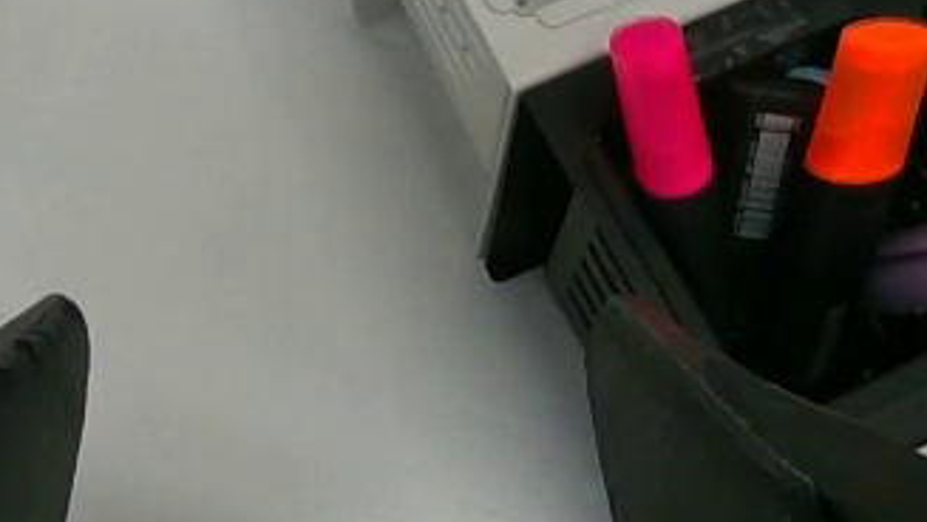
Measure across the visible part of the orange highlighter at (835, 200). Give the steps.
Real span ~ 2.2 cm
Edges: (796, 190), (889, 215)
Span in pixels = sqrt((889 - 796)**2 + (215 - 190)**2) = 96 px
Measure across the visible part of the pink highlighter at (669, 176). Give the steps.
Real span ~ 1.6 cm
Edges: (638, 184), (713, 167)
Span in pixels = sqrt((713 - 638)**2 + (184 - 167)**2) = 77 px
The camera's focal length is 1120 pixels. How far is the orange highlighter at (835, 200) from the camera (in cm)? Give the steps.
Depth = focal length * real span / span in pixels = 1120 * 2.2 / 96 = 25.7 cm
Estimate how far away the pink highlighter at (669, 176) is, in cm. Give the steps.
Depth = focal length * real span / span in pixels = 1120 * 1.6 / 77 = 23.3 cm
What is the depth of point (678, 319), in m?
0.237
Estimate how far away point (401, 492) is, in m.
0.349
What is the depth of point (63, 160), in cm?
40.0
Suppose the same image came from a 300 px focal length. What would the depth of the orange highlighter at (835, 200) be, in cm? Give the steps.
Depth = focal length * real span / span in pixels = 300 * 2.2 / 96 = 6.9 cm
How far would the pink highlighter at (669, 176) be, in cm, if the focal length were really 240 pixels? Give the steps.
Depth = focal length * real span / span in pixels = 240 * 1.6 / 77 = 5.0 cm
